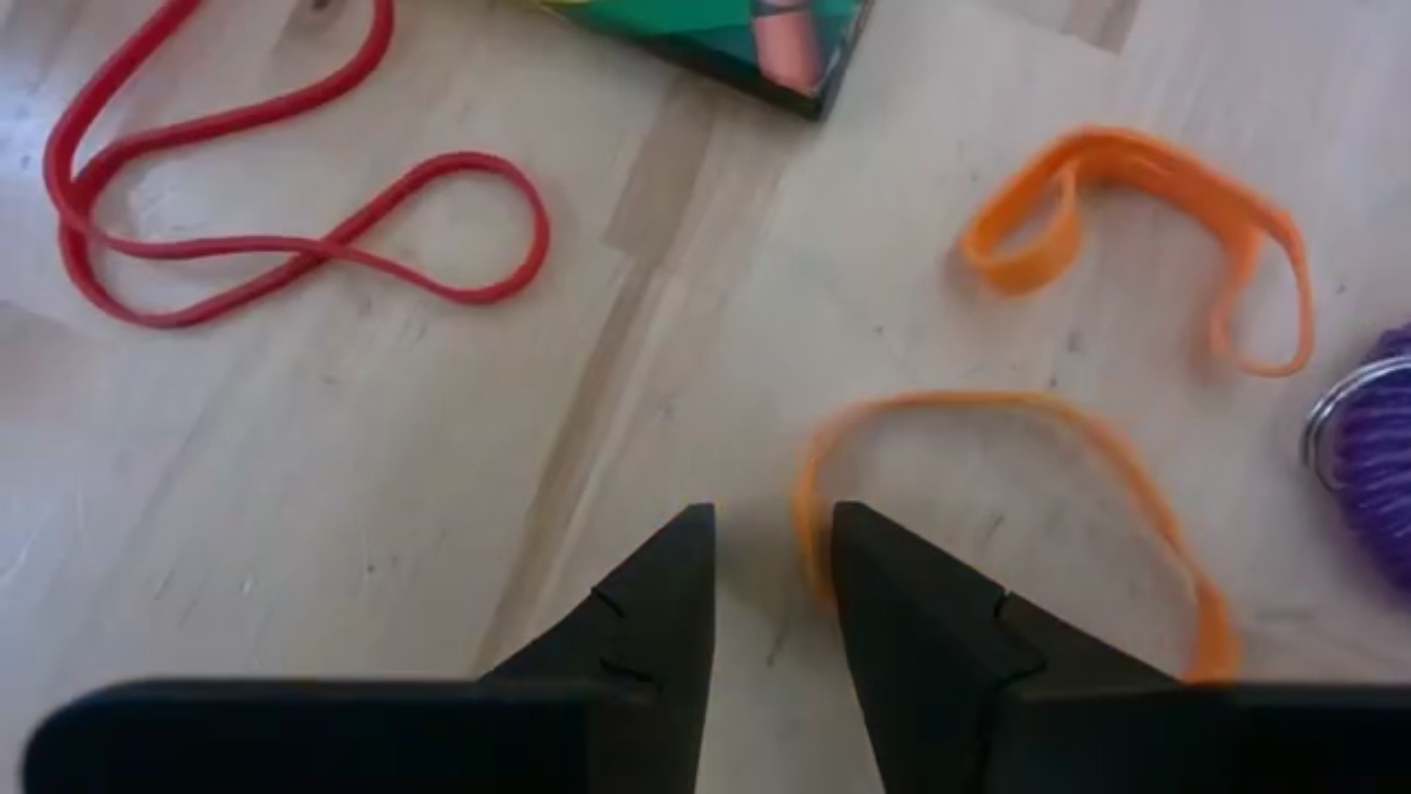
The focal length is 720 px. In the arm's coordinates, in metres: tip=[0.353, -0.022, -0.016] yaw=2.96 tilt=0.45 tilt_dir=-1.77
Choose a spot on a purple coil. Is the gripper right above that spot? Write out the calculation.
Purple coil: at (1374, 417)
Spot straight below the gripper: (776, 527)
Error right in the picture ≈ 0.090 m
Error up in the picture ≈ 0.015 m
Picture right, in the arm's axes = (cos(yaw), sin(yaw)) = (cos(2.96), sin(2.96)) = (-0.984, 0.181)
Picture up, in the arm's axes = (-sin(yaw), cos(yaw)) = (-0.181, -0.984)
Move = error right × picture right + error up × picture up = 0.090 × (-0.984, 0.181) + 0.015 × (-0.181, -0.984) = (-0.091, 0.002) m
Target = tip + move = (0.353, -0.022) + (-0.091, 0.002) = (0.262, -0.020) m
Length of the move = √((-0.091)² + 0.002²) = 0.091 m
Lined up (within 0.02 m)? 0.091 ≥ 0.02, so no
